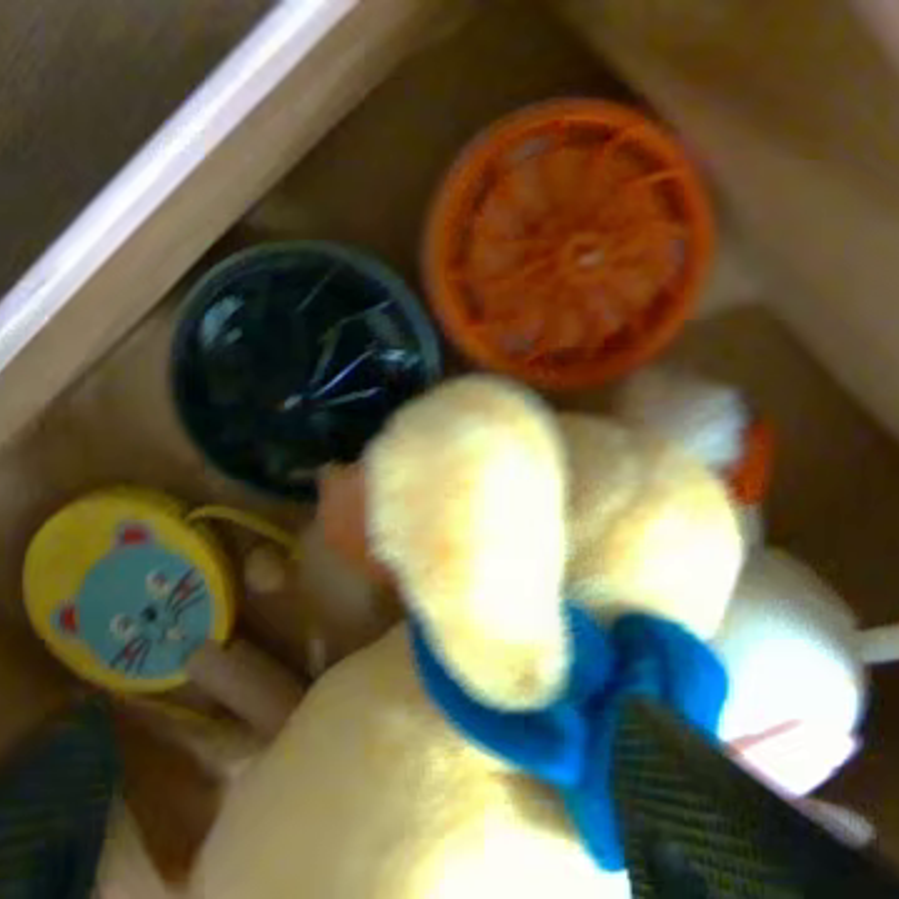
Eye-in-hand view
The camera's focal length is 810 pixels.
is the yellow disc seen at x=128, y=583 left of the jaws Yes.
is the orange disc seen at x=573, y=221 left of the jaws No.
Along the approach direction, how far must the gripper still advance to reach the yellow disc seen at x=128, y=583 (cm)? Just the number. 8.4
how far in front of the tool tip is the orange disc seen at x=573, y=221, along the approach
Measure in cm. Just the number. 7.8
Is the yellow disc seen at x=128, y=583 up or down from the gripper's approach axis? down
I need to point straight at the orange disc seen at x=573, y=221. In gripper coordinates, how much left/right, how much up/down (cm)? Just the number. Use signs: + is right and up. [3.7, 4.6]
